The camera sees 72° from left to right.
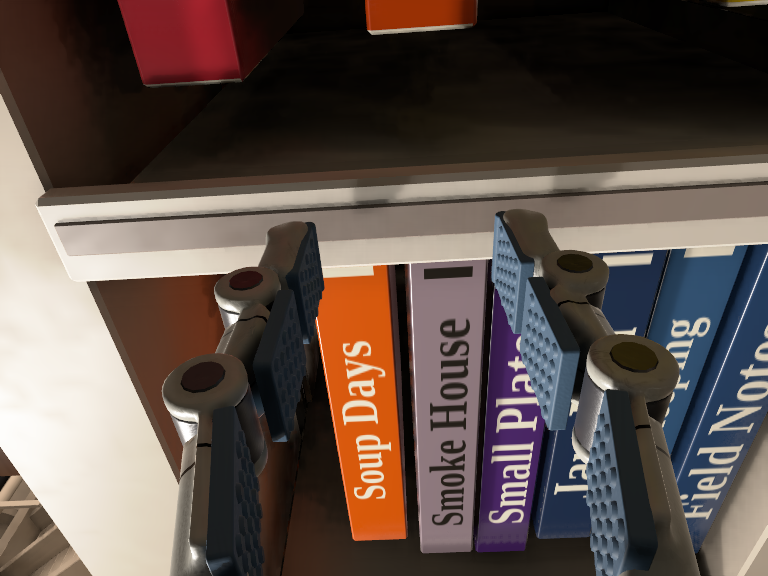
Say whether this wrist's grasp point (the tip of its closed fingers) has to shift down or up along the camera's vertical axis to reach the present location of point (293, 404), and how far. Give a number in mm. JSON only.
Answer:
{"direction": "down", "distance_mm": 26}

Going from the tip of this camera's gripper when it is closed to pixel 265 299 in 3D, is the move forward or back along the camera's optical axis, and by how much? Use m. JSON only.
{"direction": "back", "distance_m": 0.021}

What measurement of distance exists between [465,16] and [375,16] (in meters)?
0.029

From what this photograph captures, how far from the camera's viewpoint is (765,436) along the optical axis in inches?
11.43

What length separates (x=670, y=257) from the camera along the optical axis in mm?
230

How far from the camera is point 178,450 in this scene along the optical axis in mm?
266

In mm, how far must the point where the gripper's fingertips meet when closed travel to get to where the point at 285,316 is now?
39

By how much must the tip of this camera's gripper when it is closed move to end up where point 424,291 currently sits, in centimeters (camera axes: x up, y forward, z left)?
(-0.3, 9.2, -1.1)

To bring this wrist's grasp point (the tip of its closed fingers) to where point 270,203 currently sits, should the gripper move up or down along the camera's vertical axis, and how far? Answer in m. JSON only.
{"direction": "up", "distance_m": 0.025}

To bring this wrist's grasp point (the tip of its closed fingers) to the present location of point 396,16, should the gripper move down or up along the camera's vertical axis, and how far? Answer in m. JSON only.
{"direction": "up", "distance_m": 0.086}

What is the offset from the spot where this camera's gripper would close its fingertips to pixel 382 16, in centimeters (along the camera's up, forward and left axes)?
(8.6, 3.1, 0.7)

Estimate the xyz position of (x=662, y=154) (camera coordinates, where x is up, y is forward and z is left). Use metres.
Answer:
(0.042, 0.166, -0.087)

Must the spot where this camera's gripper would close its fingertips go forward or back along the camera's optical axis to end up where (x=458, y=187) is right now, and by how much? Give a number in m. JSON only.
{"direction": "forward", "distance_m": 0.025}

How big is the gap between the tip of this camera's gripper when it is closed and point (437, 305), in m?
0.098

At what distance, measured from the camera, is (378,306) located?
240mm

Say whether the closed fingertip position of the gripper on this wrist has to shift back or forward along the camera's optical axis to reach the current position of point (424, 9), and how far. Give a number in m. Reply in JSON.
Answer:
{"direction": "forward", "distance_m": 0.030}

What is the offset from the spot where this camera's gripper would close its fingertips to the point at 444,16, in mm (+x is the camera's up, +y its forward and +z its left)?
(86, 31, -13)

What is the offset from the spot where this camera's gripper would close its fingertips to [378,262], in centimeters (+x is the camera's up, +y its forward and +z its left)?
(0.7, 4.0, 0.8)
